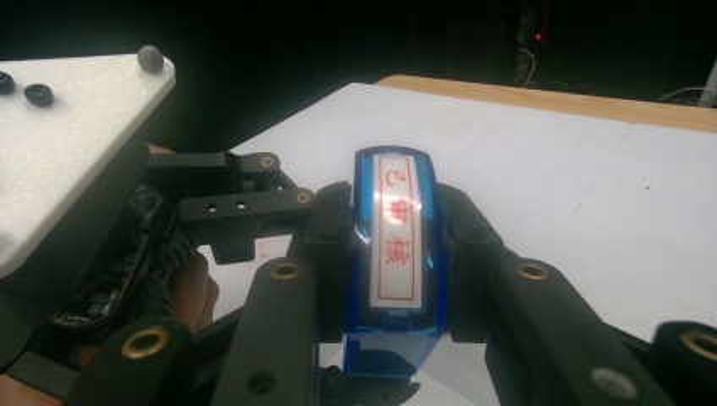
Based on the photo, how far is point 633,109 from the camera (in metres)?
0.421

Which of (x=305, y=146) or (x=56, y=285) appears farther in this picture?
(x=305, y=146)

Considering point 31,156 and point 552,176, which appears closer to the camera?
point 31,156

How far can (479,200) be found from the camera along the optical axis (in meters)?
0.313

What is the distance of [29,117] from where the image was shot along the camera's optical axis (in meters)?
0.079

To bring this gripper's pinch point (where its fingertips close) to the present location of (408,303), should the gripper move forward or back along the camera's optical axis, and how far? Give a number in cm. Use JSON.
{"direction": "back", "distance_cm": 3.1}

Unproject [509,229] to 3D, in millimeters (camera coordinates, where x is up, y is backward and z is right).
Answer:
(-20, -280, 116)

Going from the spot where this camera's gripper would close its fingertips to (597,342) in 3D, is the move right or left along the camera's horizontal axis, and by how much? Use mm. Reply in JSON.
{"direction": "right", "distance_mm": 26}

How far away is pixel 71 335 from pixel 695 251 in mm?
325

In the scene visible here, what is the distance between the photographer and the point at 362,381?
10.9 centimetres

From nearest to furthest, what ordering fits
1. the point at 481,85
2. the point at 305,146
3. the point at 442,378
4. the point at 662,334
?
the point at 662,334, the point at 442,378, the point at 305,146, the point at 481,85

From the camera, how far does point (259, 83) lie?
0.934 m

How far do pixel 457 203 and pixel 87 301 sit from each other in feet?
0.349

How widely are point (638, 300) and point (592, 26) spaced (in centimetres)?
170.8

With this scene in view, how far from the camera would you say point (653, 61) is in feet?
4.532

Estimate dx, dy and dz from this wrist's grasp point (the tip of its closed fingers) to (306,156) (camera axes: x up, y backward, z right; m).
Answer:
(0.061, -0.319, -0.068)

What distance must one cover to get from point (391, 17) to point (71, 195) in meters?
1.363

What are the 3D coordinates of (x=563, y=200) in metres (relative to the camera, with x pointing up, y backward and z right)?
(0.002, -0.294, 0.166)

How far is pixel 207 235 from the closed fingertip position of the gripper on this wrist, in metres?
0.071

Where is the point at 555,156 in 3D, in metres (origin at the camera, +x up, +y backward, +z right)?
(0.044, -0.346, 0.187)

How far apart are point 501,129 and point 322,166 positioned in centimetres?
20.2

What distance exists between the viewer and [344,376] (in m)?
0.110

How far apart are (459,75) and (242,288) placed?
142.7 cm

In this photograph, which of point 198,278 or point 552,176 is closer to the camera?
point 198,278

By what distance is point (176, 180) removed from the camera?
0.137 meters

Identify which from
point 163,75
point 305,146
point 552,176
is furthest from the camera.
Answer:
point 305,146

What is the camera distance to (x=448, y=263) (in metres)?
0.083
